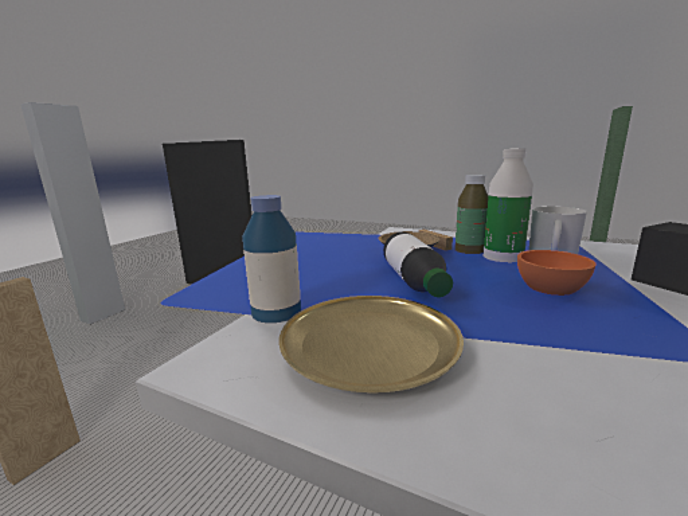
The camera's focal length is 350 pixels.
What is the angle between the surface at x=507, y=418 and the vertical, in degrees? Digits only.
90
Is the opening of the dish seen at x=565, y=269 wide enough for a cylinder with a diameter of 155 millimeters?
No.
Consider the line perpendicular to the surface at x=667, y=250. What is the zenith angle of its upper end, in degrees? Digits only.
90
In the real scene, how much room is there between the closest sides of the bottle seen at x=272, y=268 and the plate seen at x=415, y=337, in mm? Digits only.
16
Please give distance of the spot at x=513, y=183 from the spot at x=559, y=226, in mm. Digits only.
89
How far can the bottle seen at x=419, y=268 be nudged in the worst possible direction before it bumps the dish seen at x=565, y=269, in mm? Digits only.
91
